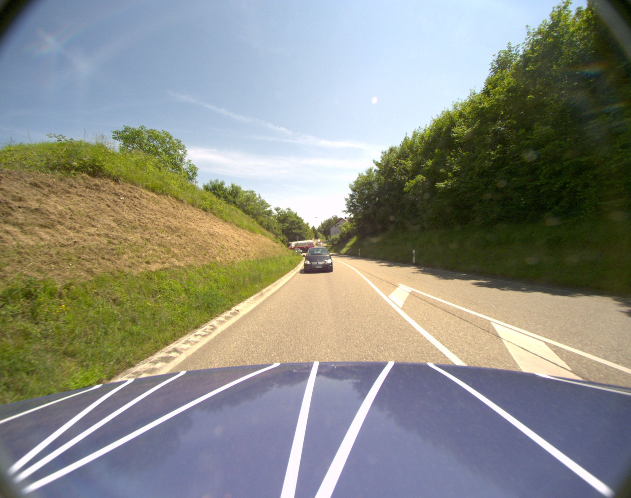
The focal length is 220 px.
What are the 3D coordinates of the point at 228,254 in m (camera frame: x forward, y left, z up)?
(10.33, 4.11, -0.16)

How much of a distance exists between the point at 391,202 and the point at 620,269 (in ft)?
80.8

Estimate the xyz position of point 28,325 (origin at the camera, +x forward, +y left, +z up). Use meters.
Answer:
(2.68, 3.49, -0.90)

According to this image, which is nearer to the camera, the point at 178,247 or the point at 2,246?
the point at 2,246

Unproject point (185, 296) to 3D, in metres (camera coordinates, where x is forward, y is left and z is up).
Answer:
(5.24, 3.10, -1.07)

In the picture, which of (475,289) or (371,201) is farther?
(371,201)

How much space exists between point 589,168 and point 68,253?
16.6 meters

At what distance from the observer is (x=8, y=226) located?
3637 millimetres

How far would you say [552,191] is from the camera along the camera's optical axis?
34.3 feet

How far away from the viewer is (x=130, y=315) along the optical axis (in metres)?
3.67

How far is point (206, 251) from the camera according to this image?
333 inches

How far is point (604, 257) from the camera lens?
7.48 metres

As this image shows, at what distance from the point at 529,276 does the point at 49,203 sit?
14.9 metres

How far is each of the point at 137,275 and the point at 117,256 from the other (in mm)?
633

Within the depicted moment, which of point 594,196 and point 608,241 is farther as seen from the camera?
point 594,196

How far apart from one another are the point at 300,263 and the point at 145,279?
15.5 metres

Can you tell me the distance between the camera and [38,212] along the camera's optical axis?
4261mm

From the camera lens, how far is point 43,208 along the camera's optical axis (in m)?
4.41

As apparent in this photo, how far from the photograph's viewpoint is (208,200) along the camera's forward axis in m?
17.8

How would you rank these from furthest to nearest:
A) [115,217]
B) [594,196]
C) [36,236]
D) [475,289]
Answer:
[594,196], [475,289], [115,217], [36,236]

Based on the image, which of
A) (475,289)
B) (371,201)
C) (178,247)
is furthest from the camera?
(371,201)

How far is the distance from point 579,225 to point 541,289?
4264 millimetres

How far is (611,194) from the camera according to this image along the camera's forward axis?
26.5ft
